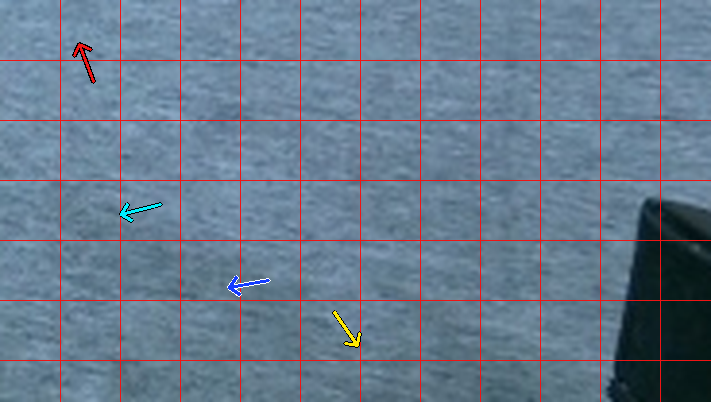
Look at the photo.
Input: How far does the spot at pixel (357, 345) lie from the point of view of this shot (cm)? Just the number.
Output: 12.7
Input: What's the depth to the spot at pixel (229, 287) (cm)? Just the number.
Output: 12.7
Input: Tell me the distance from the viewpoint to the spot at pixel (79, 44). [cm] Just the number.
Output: 14.1
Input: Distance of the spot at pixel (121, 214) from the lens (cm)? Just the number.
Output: 12.9
